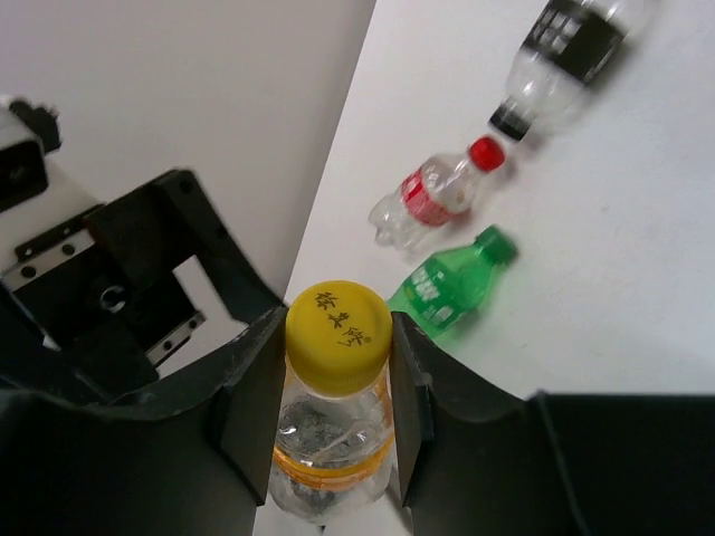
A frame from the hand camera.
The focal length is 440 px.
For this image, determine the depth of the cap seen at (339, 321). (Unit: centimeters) 13.5 cm
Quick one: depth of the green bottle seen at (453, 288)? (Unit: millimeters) 378 mm
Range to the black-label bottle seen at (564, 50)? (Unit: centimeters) 31.1 cm
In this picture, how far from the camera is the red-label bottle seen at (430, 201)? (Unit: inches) 16.1 in
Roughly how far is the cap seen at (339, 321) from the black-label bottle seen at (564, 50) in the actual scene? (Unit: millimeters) 293 mm
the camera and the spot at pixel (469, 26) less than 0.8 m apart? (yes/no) Yes
